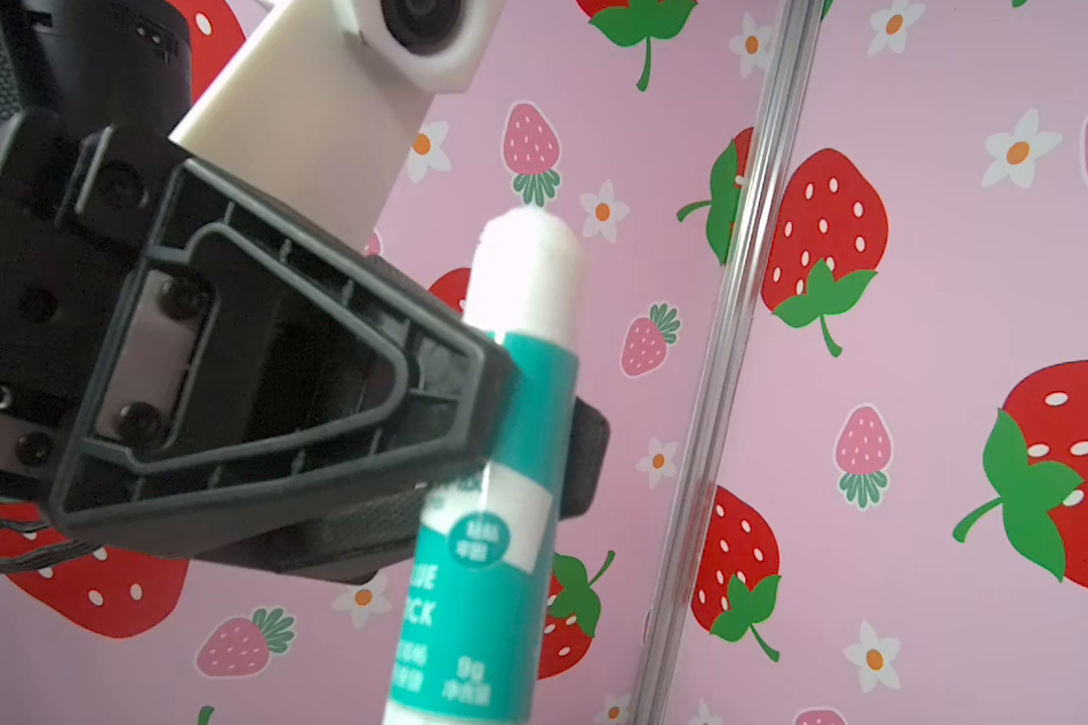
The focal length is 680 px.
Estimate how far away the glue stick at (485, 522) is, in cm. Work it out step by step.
Actual size ~ 1.9 cm
Endpoints: (424, 512), (553, 534)
Size in the image = sqrt((553 - 424)**2 + (534 - 512)**2) = 131 px
Distance = focal length * actual size / size in the image = 680 * 1.9 / 131 = 9.9 cm
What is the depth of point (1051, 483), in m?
0.55
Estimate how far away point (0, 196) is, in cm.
12.4
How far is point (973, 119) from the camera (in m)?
0.64
